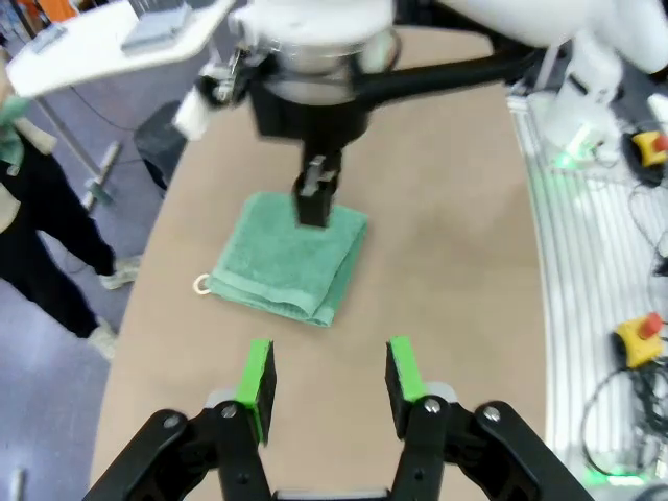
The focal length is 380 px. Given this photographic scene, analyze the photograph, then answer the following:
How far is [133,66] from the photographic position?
0.843 m

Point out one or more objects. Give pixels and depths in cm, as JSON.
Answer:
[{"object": "towel", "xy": [293, 262], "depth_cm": 50.7}]

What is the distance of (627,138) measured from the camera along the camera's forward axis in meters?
0.699

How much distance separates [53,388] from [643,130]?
233.8 centimetres

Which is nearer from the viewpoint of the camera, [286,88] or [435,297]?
[286,88]

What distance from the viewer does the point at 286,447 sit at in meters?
0.407

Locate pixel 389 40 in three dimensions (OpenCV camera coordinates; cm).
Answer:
(3.8, -14.2, 21.4)

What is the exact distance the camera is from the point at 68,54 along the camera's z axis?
99.1 centimetres

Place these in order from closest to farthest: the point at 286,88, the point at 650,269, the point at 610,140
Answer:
the point at 286,88 → the point at 650,269 → the point at 610,140

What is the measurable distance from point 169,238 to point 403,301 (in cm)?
36.4

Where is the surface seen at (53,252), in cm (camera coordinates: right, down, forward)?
(-146.1, -4.2, 162.5)

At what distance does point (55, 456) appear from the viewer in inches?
46.02

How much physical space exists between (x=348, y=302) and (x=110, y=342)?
126.4cm

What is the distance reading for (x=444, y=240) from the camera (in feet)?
1.671

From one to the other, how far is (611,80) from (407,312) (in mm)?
614

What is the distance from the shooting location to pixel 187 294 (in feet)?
1.671

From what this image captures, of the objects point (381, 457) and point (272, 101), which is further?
point (381, 457)

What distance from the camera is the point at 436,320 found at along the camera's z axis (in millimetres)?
460
